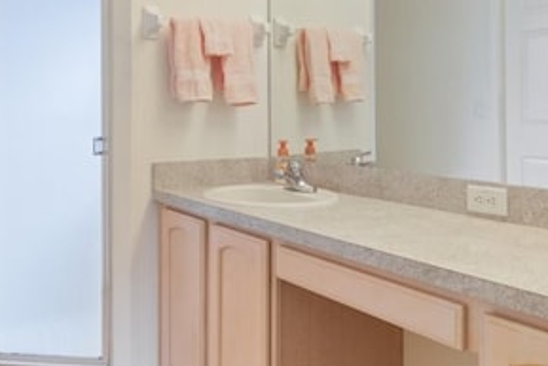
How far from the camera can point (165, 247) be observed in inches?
83.4

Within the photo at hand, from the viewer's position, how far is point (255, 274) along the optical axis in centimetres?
170

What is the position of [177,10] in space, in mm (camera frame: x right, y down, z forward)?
(-385, -682, 2106)

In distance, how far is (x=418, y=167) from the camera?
194 centimetres

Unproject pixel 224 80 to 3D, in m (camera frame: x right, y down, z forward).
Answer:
(-0.20, -0.41, 2.19)

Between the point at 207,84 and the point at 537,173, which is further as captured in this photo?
the point at 207,84

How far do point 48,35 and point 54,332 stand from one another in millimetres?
1305

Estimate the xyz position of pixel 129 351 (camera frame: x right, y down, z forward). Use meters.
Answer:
(-0.57, 0.65, 2.18)

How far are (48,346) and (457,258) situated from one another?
5.97 feet

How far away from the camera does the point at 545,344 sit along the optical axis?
1067 millimetres

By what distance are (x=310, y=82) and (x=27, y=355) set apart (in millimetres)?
1648

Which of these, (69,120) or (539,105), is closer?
(539,105)

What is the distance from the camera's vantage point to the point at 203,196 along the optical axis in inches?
79.8

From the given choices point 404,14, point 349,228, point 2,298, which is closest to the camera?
point 349,228

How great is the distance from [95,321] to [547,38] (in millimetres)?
1972

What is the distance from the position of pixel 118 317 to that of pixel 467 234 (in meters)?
1.34

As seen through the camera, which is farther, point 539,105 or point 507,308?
point 539,105

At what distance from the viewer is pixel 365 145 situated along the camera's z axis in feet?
6.98

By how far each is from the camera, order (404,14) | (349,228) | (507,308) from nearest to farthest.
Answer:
(507,308) → (349,228) → (404,14)

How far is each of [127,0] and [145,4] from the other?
7 cm

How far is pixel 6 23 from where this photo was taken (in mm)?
2239

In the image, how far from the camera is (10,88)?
2.28 metres

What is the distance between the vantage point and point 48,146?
2.36m
